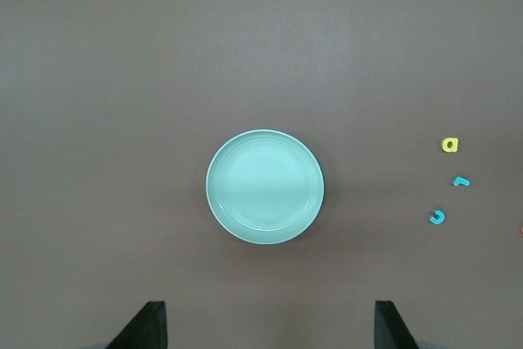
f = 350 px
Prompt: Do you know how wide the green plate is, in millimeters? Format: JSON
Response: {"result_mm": 199}

